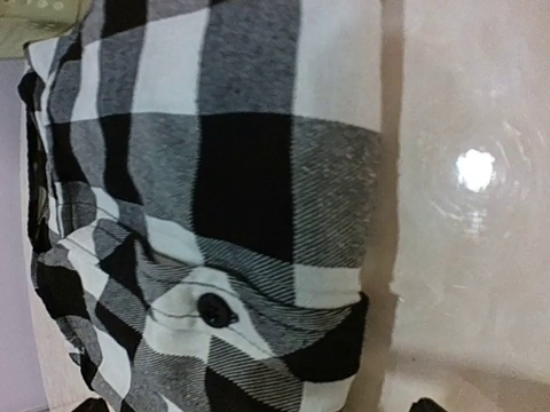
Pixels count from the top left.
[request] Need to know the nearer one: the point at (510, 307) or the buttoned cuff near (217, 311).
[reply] point at (510, 307)
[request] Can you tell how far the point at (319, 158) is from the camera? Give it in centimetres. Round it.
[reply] 10
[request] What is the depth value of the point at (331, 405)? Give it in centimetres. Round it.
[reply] 11
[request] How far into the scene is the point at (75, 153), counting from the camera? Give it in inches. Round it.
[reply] 8
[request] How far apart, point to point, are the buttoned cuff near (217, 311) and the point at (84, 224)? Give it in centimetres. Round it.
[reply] 14
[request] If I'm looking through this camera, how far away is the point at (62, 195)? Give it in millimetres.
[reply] 218
